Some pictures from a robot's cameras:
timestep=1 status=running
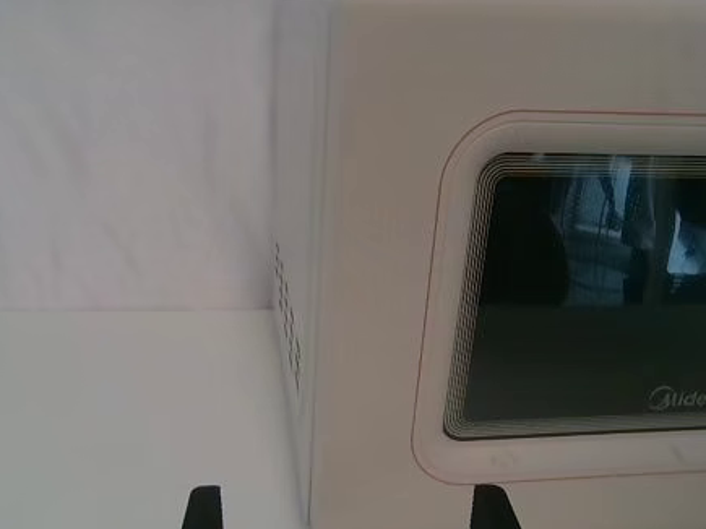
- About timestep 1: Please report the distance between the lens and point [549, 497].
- Looks like 29.8 centimetres.
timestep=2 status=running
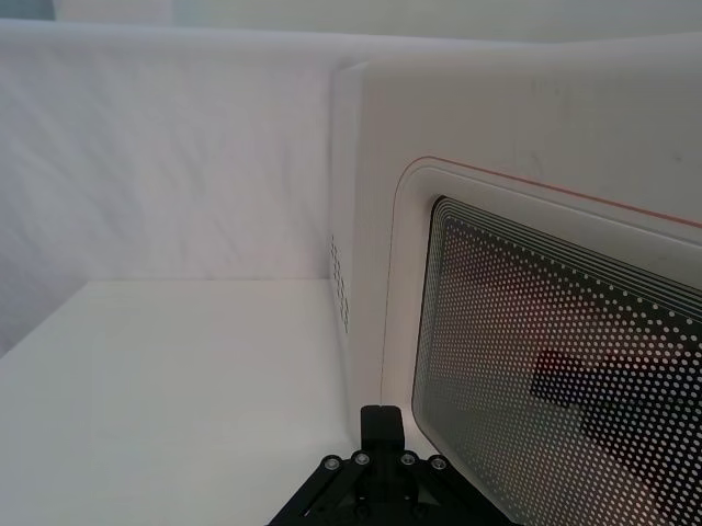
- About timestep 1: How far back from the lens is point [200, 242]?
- I'd say 54.6 centimetres.
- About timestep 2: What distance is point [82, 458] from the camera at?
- 30.0 centimetres from the camera.
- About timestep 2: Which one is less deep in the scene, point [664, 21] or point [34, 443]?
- That would be point [34, 443].
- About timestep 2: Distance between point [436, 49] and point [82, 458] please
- Straight line: 50.8 centimetres.
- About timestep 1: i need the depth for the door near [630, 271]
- About 26.7 centimetres.
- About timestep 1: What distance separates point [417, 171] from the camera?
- Depth: 22.8 centimetres.
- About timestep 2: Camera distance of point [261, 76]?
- The depth is 47.4 centimetres.
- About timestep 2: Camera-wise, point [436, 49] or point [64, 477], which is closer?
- Point [64, 477], by the look of it.
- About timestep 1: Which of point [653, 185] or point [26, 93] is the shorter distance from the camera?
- Point [653, 185] is nearer.
